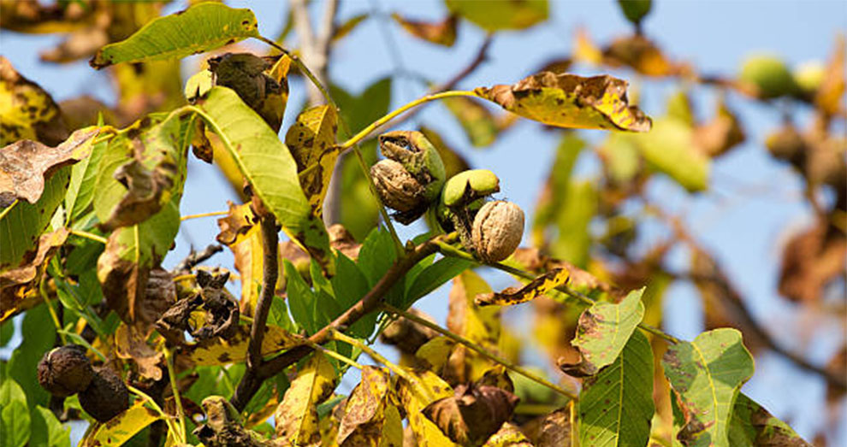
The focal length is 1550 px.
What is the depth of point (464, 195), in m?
0.920
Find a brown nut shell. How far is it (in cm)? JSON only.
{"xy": [497, 230], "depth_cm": 89.4}
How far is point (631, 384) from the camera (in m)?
0.902
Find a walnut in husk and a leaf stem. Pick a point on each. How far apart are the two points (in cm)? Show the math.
Walnut in husk: at (65, 371), depth ≈ 91.6 cm
Leaf stem: at (530, 277), depth ≈ 93.4 cm
Gap across the image ≈ 28.1 cm
Depth gap = 93.4 − 91.6 = 1.8 cm
Straight-line distance = √(gap across the image² + depth gap²) = √(28.1² + 1.8²) = 28.2 cm
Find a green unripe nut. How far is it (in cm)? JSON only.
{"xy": [416, 159], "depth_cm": 93.2}
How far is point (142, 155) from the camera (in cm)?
78.0
